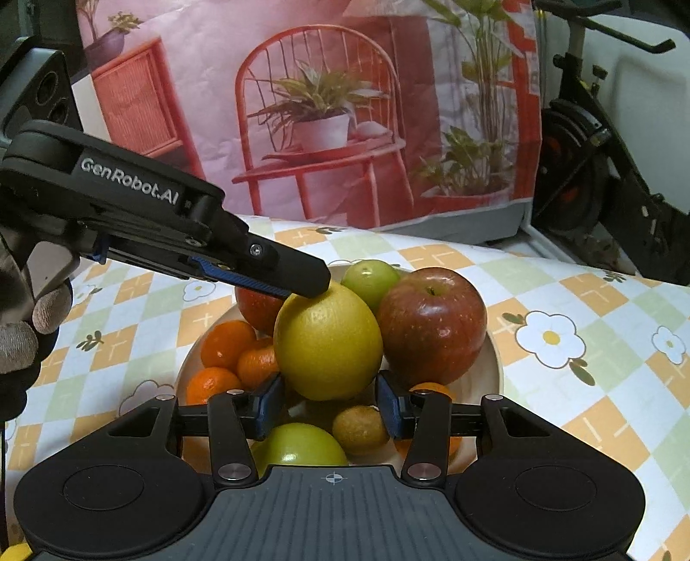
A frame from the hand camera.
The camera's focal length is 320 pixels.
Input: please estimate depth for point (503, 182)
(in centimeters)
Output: 88.5
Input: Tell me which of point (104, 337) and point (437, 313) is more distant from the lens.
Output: point (104, 337)
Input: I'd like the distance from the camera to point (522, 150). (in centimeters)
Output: 81.5
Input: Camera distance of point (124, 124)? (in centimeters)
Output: 58.0
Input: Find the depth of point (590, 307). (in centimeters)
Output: 19.8
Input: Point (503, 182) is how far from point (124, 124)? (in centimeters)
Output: 111.1
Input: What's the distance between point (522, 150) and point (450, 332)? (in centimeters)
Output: 100.4
